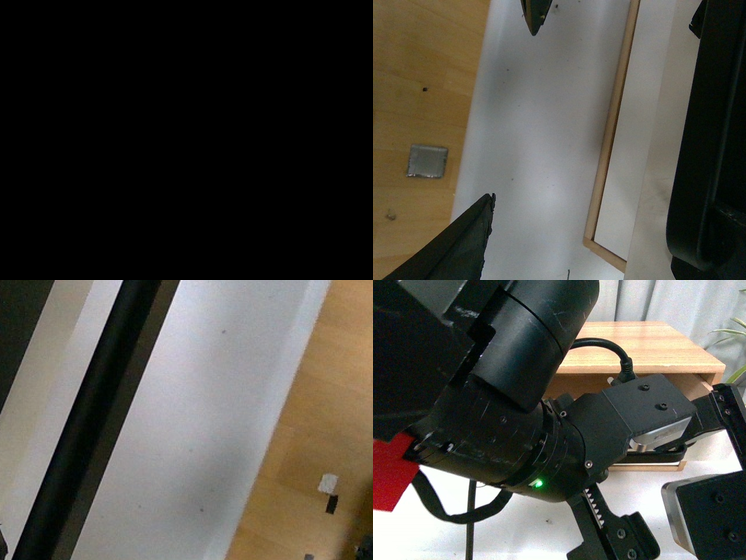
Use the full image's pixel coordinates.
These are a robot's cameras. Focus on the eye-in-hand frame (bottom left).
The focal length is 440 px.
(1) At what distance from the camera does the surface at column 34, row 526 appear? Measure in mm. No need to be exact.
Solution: Depth: 84 millimetres.
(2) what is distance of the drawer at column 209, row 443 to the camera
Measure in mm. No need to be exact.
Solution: It's 249 millimetres away.
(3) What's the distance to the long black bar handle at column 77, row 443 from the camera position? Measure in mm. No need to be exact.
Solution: Estimated at 87 millimetres.
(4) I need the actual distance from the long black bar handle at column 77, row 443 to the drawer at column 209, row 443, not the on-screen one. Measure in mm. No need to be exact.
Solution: Roughly 166 millimetres in a straight line.
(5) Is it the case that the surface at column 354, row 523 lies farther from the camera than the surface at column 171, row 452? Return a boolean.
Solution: true
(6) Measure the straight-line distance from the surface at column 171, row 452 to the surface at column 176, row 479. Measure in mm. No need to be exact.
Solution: It comes to 16 millimetres.
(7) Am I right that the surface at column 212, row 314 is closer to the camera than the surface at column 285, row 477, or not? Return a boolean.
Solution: true
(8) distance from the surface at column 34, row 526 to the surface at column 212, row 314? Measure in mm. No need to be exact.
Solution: Roughly 200 millimetres.
